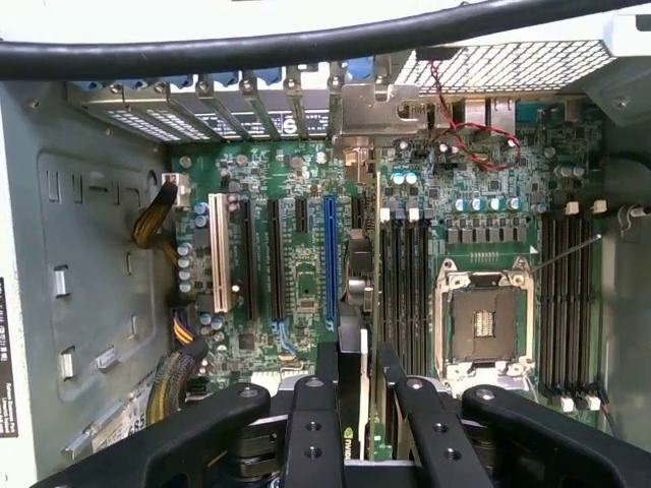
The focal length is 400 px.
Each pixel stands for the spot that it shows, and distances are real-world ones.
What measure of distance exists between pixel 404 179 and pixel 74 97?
0.682 ft

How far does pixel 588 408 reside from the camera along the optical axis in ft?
0.972

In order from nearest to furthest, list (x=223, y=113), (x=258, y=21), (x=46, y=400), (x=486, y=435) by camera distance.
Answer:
(x=486, y=435)
(x=258, y=21)
(x=46, y=400)
(x=223, y=113)

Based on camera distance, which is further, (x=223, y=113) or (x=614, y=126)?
(x=614, y=126)

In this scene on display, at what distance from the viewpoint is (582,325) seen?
0.303 metres

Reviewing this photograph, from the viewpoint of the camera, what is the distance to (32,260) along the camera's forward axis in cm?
16.2

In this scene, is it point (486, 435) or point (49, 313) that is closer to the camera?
point (486, 435)

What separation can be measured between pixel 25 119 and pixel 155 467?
0.153m

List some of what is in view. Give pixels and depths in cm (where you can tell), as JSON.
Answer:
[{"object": "green board", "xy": [305, 254], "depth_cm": 30.0}, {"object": "computer case", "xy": [82, 305], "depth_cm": 19.5}, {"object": "gpu", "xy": [352, 432]}]

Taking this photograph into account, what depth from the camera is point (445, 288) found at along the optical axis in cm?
30.1

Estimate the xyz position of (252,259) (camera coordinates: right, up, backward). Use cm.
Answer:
(-5.2, -0.8, -29.1)

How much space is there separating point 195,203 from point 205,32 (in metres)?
0.170

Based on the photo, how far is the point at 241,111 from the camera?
21.5cm

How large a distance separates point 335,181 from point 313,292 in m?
0.084

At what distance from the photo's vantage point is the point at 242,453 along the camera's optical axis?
96 mm

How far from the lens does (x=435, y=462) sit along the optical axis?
7.4 centimetres

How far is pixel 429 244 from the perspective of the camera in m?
0.300

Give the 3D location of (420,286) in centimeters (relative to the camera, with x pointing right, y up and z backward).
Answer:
(7.2, -2.8, -29.9)
